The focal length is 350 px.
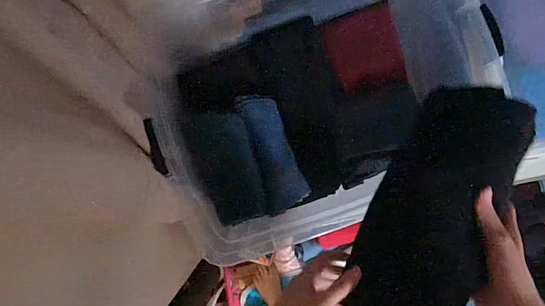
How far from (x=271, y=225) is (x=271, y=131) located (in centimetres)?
23.3

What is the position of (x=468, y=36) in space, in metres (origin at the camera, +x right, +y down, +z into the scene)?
(0.416, -0.246, 0.739)

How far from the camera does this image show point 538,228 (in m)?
1.180

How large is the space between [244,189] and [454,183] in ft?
1.639

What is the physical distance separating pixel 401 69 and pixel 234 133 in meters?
0.460

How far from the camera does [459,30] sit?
29.72 inches

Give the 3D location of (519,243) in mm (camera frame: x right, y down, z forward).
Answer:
(261, 96, 369)

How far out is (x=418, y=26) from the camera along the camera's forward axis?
840 mm

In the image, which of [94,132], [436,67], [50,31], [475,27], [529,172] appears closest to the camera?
[50,31]

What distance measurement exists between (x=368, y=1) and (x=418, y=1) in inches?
4.64

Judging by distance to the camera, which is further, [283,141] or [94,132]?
[283,141]

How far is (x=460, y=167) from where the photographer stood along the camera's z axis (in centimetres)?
44.9

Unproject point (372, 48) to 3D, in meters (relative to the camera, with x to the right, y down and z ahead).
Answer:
(0.261, -0.273, 0.912)

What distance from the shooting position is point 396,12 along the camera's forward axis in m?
0.867

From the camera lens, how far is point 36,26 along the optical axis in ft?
1.229

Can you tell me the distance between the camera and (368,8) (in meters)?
0.885

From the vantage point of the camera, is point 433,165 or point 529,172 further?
point 529,172

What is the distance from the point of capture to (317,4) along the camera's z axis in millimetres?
891

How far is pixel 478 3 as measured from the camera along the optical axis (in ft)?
2.316

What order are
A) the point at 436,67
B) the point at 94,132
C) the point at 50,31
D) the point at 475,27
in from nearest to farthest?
the point at 50,31 < the point at 94,132 < the point at 475,27 < the point at 436,67

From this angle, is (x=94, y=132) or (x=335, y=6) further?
(x=335, y=6)

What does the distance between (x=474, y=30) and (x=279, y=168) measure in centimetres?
51.9

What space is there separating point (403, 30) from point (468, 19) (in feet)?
0.552
